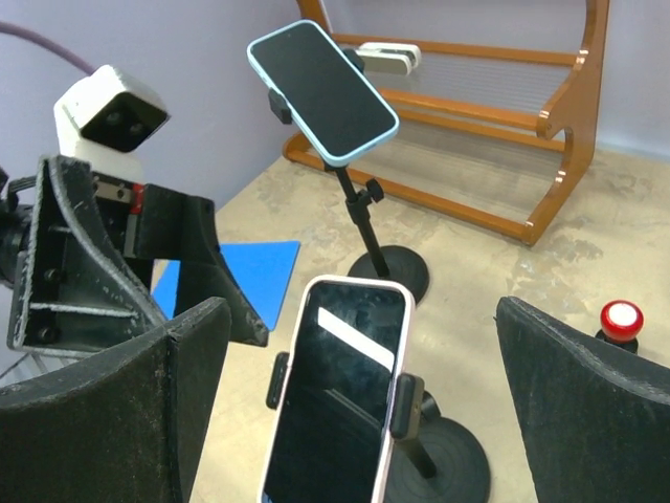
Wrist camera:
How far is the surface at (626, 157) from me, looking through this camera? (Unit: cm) 60.8
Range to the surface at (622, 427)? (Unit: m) 0.073
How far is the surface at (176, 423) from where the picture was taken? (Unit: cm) 11.1
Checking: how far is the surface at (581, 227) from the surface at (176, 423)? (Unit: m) 0.576
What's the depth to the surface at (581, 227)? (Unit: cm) 56.0
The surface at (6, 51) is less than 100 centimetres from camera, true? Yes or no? yes
